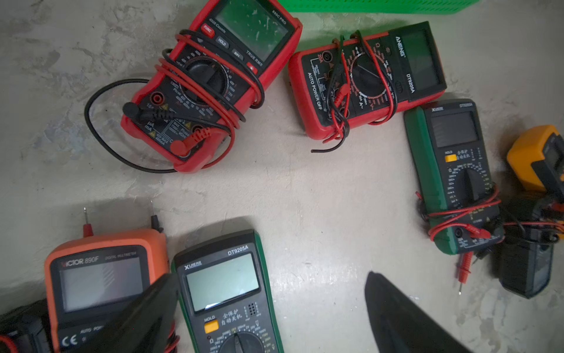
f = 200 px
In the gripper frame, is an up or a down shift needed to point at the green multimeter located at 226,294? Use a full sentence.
Shift down.
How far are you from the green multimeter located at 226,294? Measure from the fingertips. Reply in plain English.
Distance from the fingertips to the green multimeter located at 226,294: 4.5 inches.
